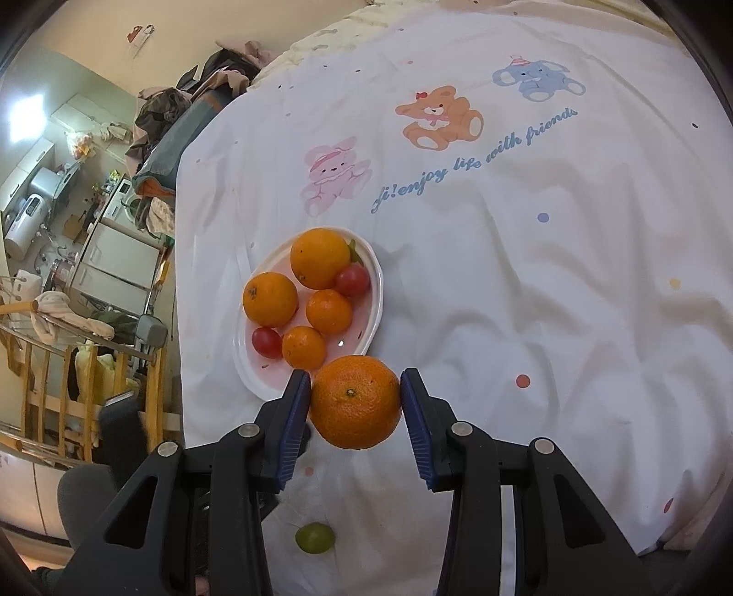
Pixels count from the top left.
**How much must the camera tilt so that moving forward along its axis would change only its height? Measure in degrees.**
37

